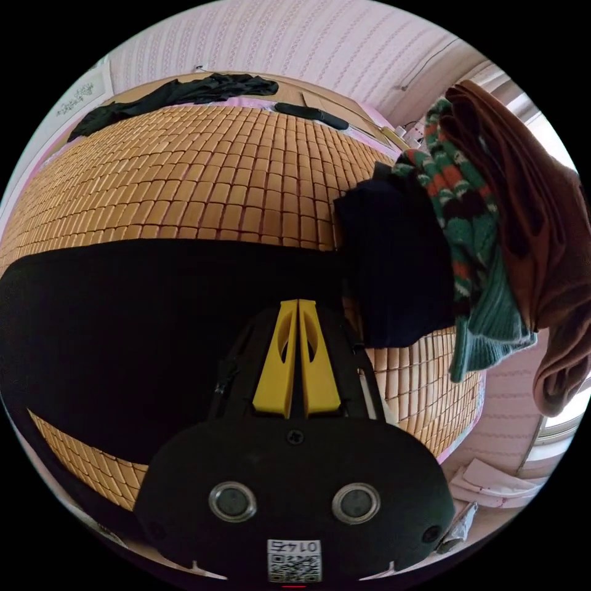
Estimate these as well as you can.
Question: How far does the point at (372, 298) lie from the point of view of this shot?
a) 37.6 cm
b) 22.3 cm
Answer: b) 22.3 cm

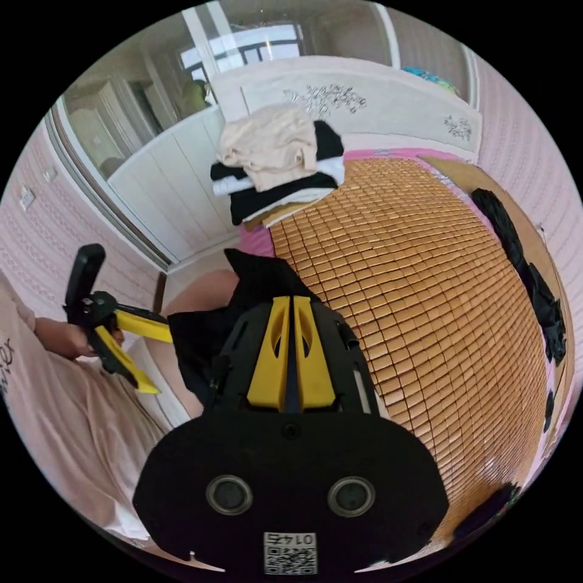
Question: How far does the point at (349, 280) lie from the point of view of this shot?
a) 76.6 cm
b) 39.7 cm
Answer: b) 39.7 cm

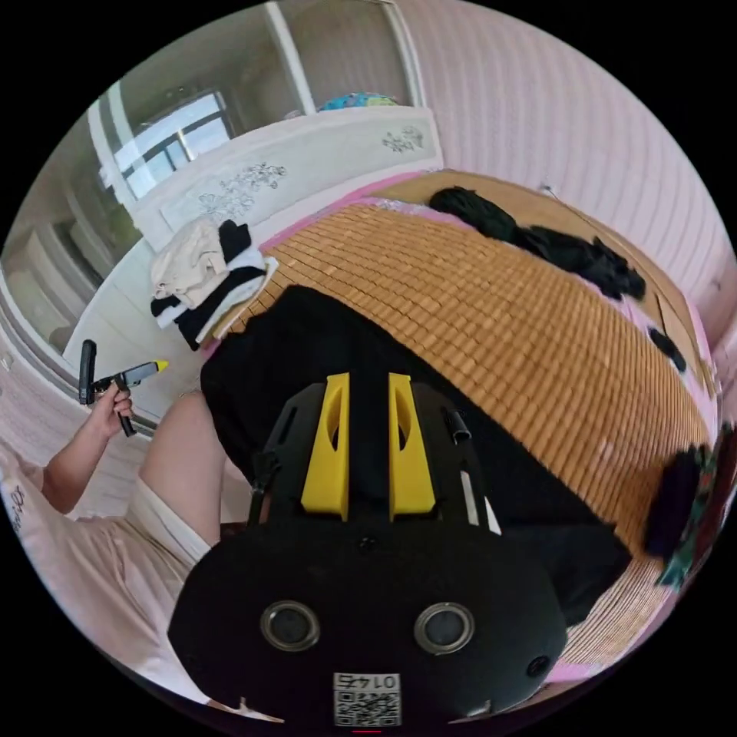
Question: How far does the point at (351, 287) lie from the point of view of this shot?
a) 57.5 cm
b) 36.8 cm
Answer: a) 57.5 cm

